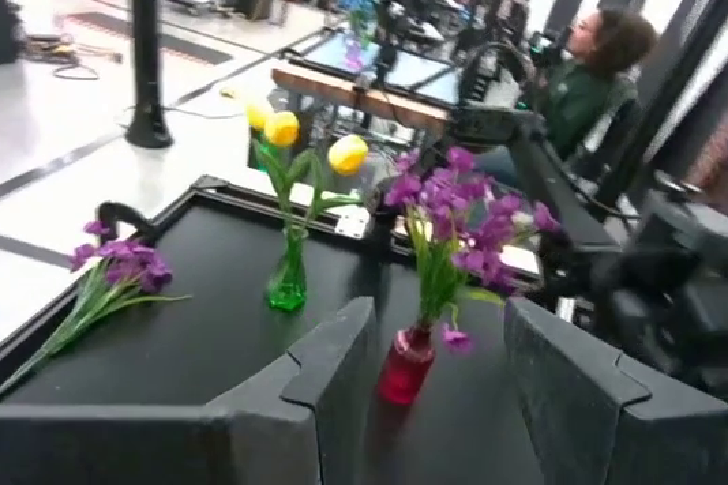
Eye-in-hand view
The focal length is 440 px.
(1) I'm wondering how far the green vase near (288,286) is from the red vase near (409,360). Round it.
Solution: About 24 centimeters
